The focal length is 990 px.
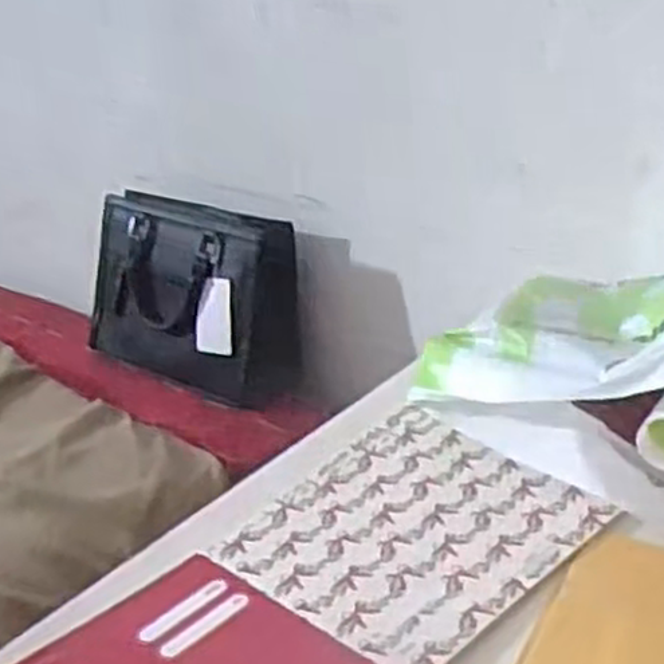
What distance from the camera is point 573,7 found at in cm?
88.5

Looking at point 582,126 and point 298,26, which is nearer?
point 582,126

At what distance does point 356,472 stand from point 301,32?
0.528 meters

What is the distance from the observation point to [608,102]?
2.916 feet

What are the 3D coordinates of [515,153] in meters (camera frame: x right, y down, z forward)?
(0.174, -0.169, 0.963)

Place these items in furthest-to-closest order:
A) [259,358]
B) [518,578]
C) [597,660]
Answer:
[259,358], [518,578], [597,660]

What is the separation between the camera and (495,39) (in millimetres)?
944

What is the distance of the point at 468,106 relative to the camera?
98.2cm

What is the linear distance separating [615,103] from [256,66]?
0.389 meters

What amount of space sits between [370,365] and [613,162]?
360 millimetres

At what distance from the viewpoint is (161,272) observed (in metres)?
1.123

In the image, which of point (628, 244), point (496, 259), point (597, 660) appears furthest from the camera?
point (496, 259)

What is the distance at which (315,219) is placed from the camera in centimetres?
111.0

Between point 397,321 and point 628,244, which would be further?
point 397,321

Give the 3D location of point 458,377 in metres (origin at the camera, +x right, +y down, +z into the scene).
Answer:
(0.091, 0.033, 0.724)

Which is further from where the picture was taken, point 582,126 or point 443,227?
point 443,227

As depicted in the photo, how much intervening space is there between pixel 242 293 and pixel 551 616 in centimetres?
59.0

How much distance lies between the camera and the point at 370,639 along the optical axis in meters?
0.569

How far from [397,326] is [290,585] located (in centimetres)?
53.6

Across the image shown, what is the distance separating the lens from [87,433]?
0.984m

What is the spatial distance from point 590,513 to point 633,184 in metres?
0.351

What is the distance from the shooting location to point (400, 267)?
109.7 cm

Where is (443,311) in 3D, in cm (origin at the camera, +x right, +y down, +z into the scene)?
(11.9, -2.1, 107.8)
